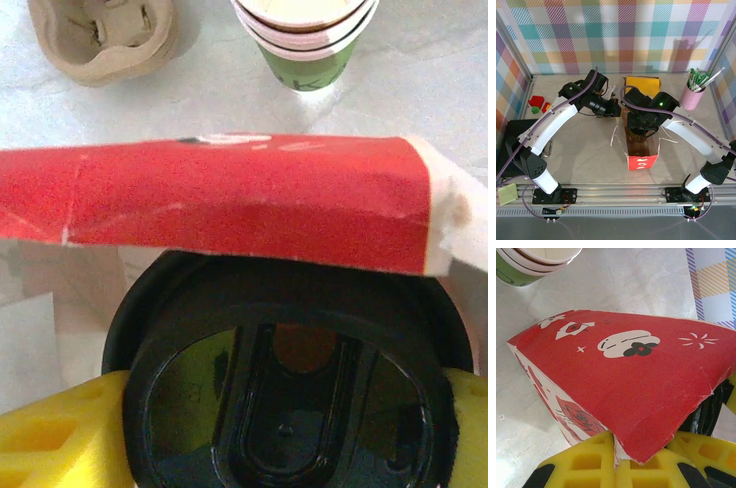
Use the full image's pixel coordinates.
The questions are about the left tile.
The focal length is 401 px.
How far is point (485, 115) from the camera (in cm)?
32.7
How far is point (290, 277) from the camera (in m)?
0.07
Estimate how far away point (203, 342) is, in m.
0.08
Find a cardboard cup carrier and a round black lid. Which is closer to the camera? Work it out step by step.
Cardboard cup carrier: pixel (103, 36), depth ≈ 33.4 cm
Round black lid: pixel (287, 386), depth ≈ 8.1 cm
Depths: 8.1 < 33.4
Closer: round black lid
